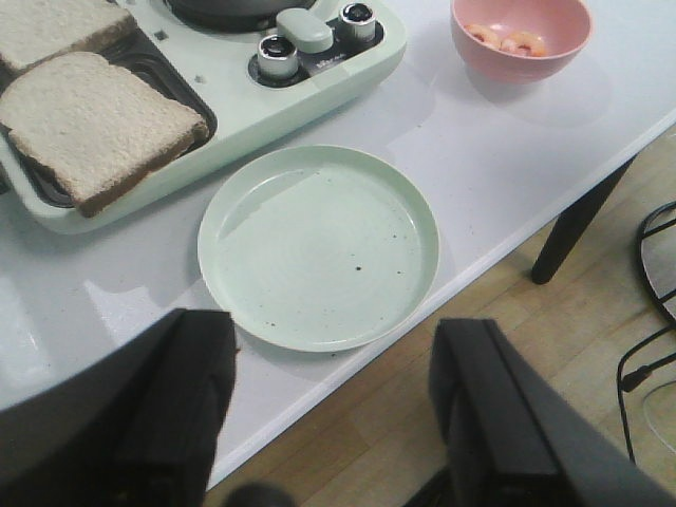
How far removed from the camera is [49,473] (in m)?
0.06

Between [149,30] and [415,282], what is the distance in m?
0.32

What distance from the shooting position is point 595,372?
1187mm

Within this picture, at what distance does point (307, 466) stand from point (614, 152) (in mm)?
841

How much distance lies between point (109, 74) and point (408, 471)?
93.9 centimetres

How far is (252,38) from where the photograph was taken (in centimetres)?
46.0

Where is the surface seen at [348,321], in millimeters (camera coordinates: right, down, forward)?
(7, 67, 379)

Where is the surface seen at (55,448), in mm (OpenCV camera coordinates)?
(-36, 28, 66)

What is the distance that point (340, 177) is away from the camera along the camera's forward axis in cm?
45.0

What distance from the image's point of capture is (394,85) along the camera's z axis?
52.3 centimetres

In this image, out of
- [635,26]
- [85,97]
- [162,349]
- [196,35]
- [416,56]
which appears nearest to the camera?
[162,349]

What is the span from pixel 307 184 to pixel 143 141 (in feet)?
0.45

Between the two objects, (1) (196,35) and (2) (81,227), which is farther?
(1) (196,35)

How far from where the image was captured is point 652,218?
1.39 metres

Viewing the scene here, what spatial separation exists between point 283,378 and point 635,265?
1262 millimetres

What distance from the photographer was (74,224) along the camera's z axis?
0.36 meters

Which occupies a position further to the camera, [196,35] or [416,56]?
[416,56]

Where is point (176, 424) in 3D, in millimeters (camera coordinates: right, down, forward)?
(-25, 30, 80)

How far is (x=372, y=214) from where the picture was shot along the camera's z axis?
0.43m

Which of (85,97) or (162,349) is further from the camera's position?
(85,97)

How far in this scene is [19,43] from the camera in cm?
41.8

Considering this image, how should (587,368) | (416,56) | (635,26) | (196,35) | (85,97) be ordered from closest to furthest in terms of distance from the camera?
(85,97) → (196,35) → (416,56) → (635,26) → (587,368)

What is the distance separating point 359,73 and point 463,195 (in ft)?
0.46
